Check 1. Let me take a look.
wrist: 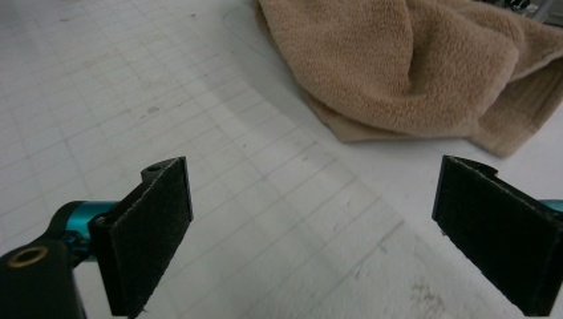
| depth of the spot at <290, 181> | 18.8 cm |
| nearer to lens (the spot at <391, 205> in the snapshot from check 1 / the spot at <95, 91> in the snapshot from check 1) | The spot at <391, 205> in the snapshot from check 1 |
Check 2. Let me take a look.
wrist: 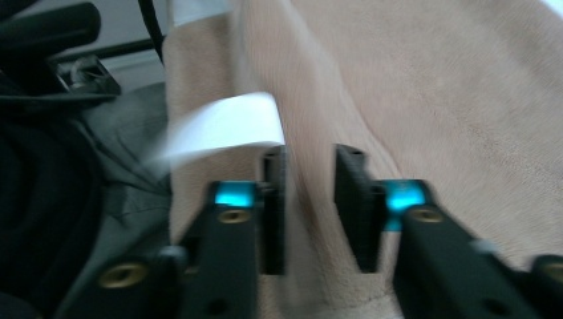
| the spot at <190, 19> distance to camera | 35.1 cm |
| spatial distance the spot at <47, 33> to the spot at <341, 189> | 48.8 cm |
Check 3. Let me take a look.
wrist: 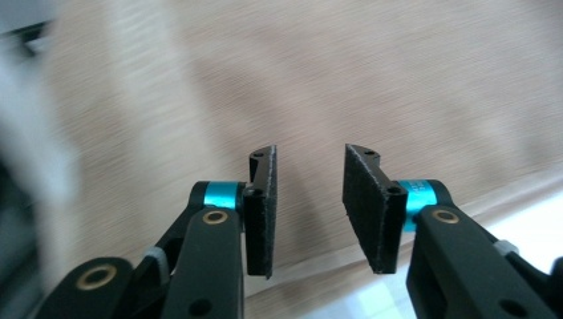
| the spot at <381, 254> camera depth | 7.9 cm |
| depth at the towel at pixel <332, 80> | 19.6 cm |
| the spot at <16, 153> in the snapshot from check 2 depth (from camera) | 27.0 cm |
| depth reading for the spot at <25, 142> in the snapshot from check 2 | 28.6 cm |
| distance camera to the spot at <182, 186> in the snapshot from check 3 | 17.2 cm |
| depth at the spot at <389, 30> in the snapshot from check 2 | 30.3 cm |
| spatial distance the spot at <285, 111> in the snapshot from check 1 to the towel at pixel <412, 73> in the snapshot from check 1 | 9.4 cm |
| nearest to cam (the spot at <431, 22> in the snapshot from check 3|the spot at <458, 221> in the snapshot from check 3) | The spot at <458, 221> in the snapshot from check 3 |
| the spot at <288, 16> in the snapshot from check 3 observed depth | 22.2 cm |
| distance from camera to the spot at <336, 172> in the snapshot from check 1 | 19.2 cm |
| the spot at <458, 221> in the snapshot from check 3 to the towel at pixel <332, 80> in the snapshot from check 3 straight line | 14.6 cm |
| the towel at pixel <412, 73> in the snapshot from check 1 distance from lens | 19.7 cm |
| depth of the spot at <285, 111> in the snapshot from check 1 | 22.6 cm |
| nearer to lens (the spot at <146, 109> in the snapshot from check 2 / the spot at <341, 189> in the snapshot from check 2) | The spot at <341, 189> in the snapshot from check 2 |
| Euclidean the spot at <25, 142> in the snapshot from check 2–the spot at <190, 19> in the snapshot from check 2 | 22.1 cm |
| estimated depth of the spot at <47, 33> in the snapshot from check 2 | 39.5 cm |
